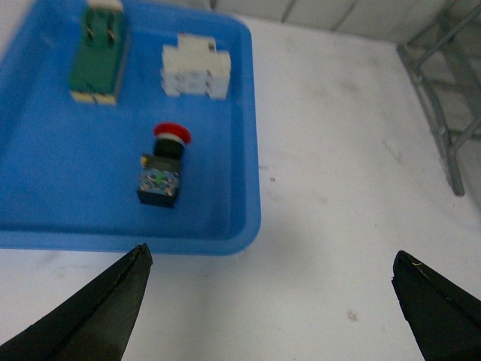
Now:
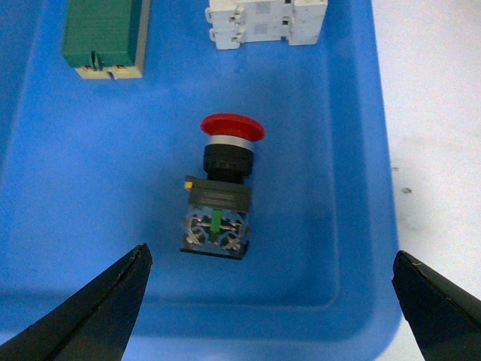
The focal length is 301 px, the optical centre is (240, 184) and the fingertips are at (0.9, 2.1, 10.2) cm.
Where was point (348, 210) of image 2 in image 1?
[236, 183]
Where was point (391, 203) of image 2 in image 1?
[257, 177]
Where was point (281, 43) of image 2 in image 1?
[205, 96]
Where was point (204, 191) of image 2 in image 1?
[153, 161]
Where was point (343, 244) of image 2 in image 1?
[233, 202]
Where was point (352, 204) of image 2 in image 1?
[238, 179]
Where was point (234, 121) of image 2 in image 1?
[174, 127]
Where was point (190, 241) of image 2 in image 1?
[143, 188]
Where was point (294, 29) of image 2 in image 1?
[212, 88]
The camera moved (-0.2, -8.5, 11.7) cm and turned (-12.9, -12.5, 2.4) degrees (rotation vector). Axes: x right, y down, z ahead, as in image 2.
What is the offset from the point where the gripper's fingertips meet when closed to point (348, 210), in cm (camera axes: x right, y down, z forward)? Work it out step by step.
Match in image 1: (236, 183)
Lens distortion: small
Corrected for the turn = (236, 183) rotated by (12.9, 12.5, -2.4) degrees = (302, 112)
Shift in y = 112 − 210 = -98 px
Pixels from centre = 112 − 184 = -72 px
Depth = (focal length × move down − pixels from centre × move ahead) / shift = (301 × (-8.5) − (-72) × 11.7) / (-98) = (-2558.5 − (-842.4)) / (-98) = -1716.1 / (-98) = 17.5 cm
Right of the camera = (x − centre x) × depth / focal length = (348 − 240) × 17.5 / 301 = 6.3 cm
Down from the camera = (y − centre y) × depth / focal length = (210 − 184) × 17.5 / 301 = 1.5 cm
Offset = (right, down, depth) − fingertips = (6.3, 1.5, 17.5) − (0.9, 2.1, 10.2) = (5.4, -0.6, 7.3) cm
Would closing now pinch that exact spot? no
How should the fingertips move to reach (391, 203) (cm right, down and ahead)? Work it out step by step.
Match in image 1: (257, 177)
Lens distortion: small
Corrected for the turn = (257, 177) rotated by (12.9, 12.5, -2.4) degrees = (325, 104)
Shift in y = 104 − 203 = -99 px
Pixels from centre = 104 − 184 = -80 px
Depth = (focal length × move down − pixels from centre × move ahead) / shift = (301 × (-8.5) − (-80) × 11.7) / (-99) = (-2558.5 − (-936)) / (-99) = -1622.5 / (-99) = 16.4 cm
Right of the camera = (x − centre x) × depth / focal length = (391 − 240) × 16.4 / 301 = 8.2 cm
Down from the camera = (y − centre y) × depth / focal length = (203 − 184) × 16.4 / 301 = 1.0 cm
Offset = (right, down, depth) − fingertips = (8.2, 1.0, 16.4) − (0.9, 2.1, 10.2) = (7.3, -1.1, 6.2) cm
Would closing now pinch that exact spot? no
